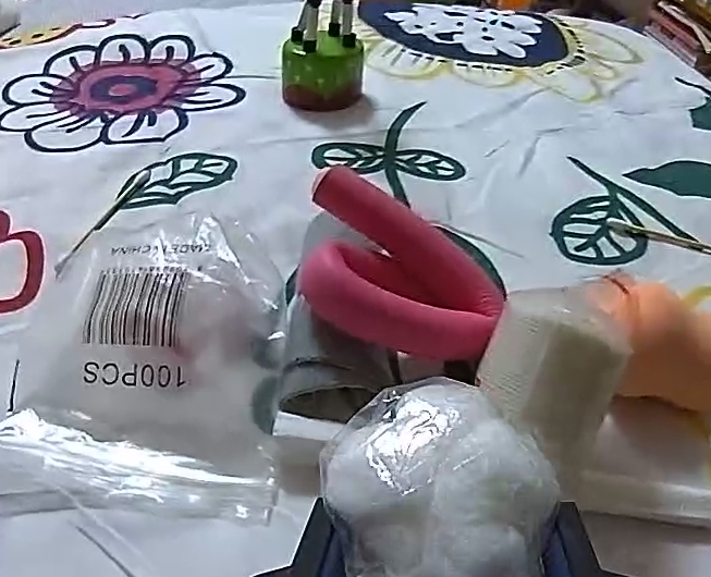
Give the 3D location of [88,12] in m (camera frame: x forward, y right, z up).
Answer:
(1.672, -0.765, 0.778)

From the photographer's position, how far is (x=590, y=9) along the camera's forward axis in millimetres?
1691

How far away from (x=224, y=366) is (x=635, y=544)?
0.13 m

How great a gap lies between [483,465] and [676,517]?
0.10m

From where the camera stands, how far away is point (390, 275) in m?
0.20

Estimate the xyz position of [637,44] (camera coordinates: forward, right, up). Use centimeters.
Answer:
(50.8, 23.2, 21.3)

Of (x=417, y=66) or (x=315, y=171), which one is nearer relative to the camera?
(x=315, y=171)

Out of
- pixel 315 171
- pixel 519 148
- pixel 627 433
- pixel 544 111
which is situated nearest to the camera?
pixel 627 433

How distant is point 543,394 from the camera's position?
16.2cm

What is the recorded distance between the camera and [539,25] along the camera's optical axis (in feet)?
1.62

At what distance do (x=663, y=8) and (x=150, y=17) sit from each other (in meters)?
1.54

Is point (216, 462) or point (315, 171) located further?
point (315, 171)

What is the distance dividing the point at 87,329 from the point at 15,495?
0.182 ft

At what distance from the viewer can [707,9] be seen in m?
1.40

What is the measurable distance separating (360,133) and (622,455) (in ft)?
0.68

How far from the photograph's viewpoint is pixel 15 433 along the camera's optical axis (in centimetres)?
18.6

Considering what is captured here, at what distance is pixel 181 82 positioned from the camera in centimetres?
37.5

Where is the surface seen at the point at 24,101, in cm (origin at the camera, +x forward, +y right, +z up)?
(35.6, -20.0, 11.3)

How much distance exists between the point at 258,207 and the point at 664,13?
1.66 m

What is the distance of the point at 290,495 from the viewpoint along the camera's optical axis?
0.18 meters

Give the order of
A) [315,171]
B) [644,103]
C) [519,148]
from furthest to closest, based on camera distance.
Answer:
1. [644,103]
2. [519,148]
3. [315,171]

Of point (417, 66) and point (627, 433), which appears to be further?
point (417, 66)

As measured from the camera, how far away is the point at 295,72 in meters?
0.35
